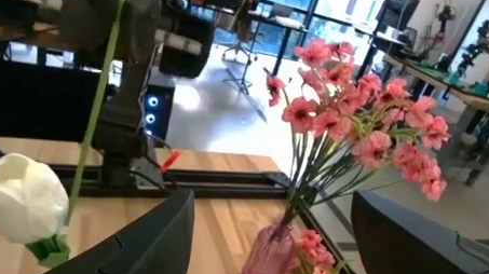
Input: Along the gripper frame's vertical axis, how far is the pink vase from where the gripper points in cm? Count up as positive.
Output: -28.6
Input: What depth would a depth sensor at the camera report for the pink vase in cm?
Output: 51.2
